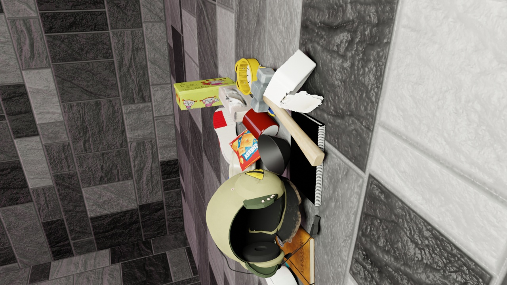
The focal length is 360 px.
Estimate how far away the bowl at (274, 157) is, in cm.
99.5
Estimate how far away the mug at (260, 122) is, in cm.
106.2
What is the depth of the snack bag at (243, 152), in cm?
114.3
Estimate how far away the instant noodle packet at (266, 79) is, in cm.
105.3
